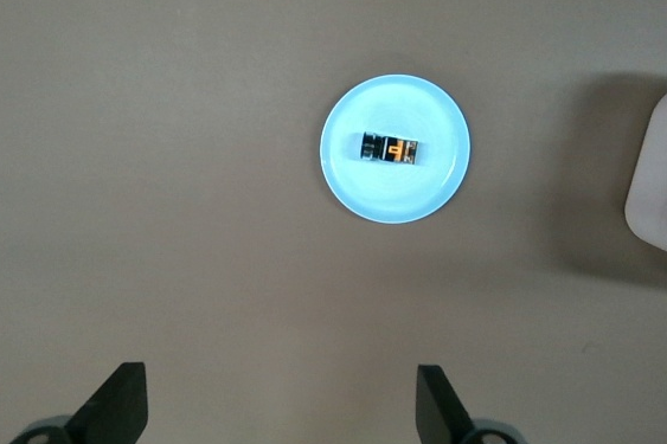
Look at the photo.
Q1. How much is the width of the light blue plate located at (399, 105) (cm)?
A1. 18.5

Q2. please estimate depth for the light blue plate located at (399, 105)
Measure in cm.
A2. 57.4

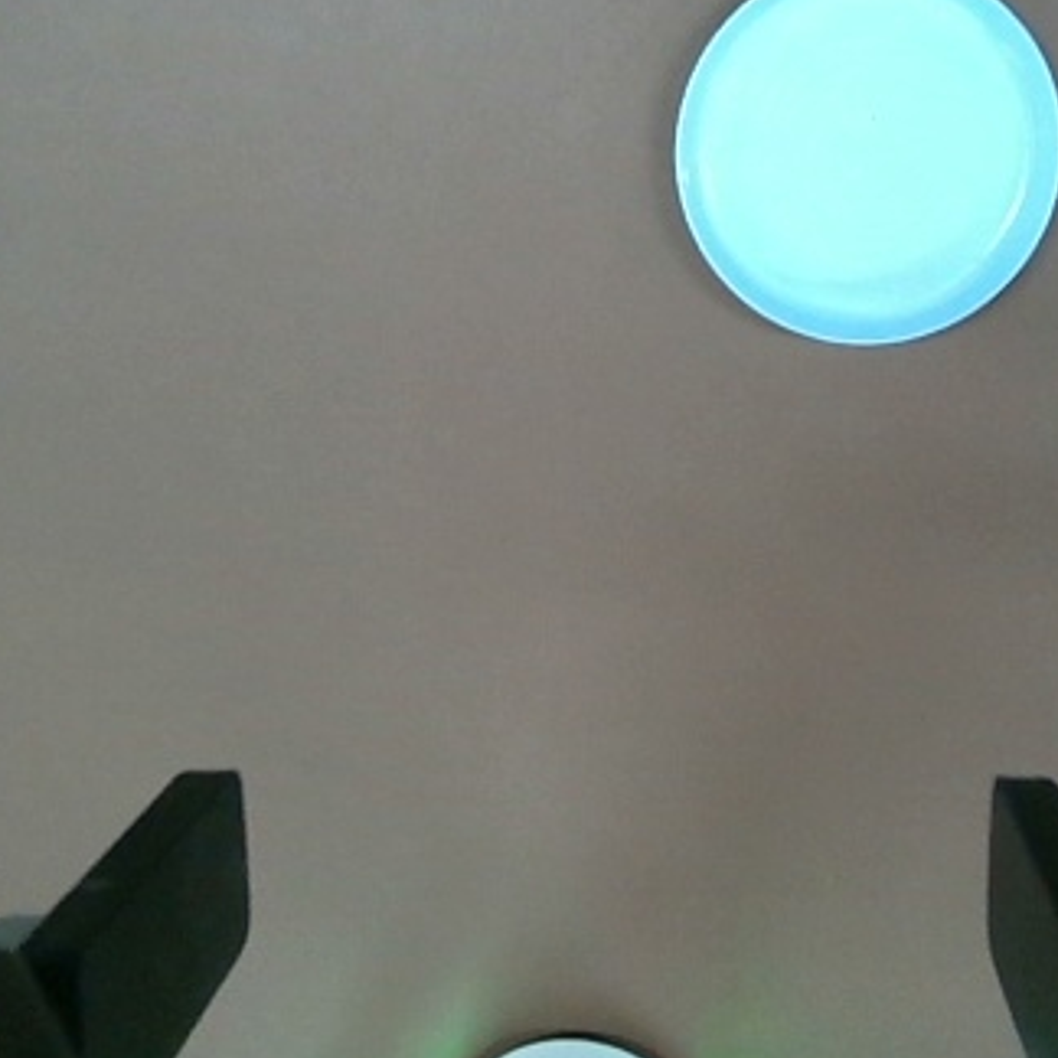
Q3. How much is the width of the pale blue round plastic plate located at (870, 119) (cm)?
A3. 18.5

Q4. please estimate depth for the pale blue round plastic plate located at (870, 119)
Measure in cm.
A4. 61.4

